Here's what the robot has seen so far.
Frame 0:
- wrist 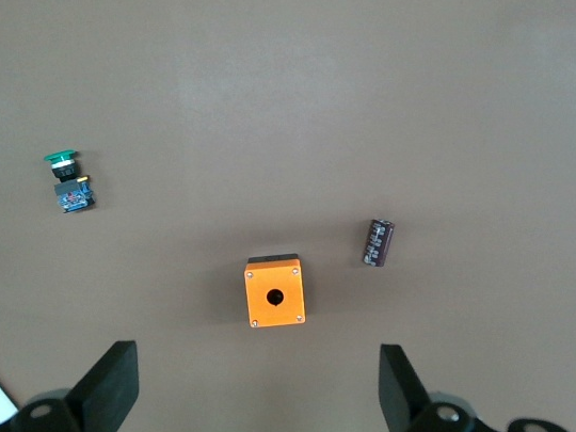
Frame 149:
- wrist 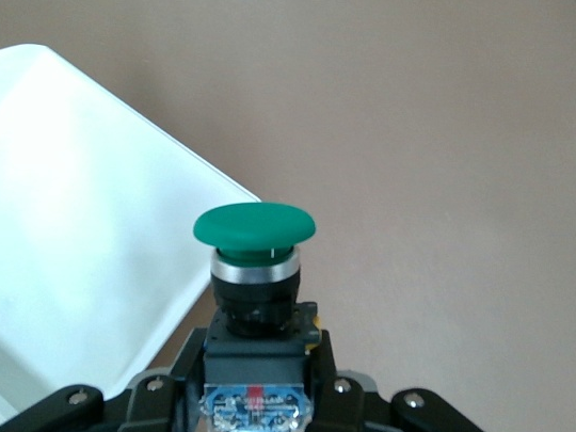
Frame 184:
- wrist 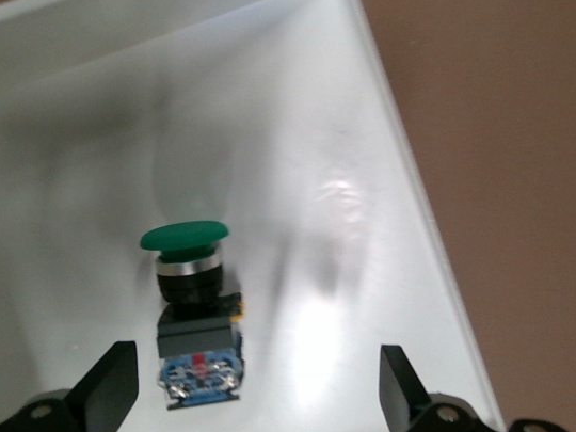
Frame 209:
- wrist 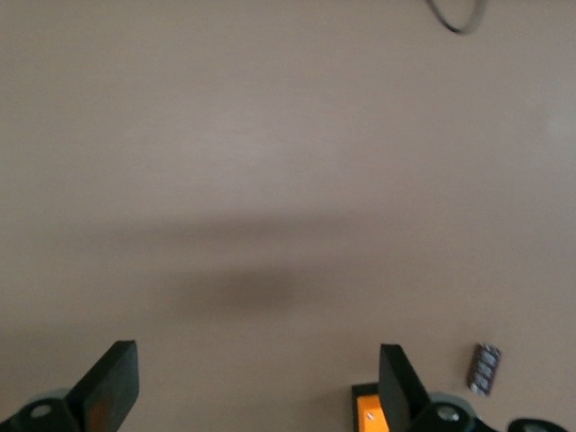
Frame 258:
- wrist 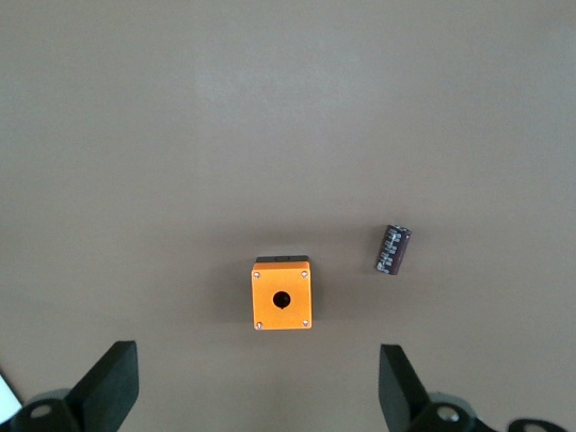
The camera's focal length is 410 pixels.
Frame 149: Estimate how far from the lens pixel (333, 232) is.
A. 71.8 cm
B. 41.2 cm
B

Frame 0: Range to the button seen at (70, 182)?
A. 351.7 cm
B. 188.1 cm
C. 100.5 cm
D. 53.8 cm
D

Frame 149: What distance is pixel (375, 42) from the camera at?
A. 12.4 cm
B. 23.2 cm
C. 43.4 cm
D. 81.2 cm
C

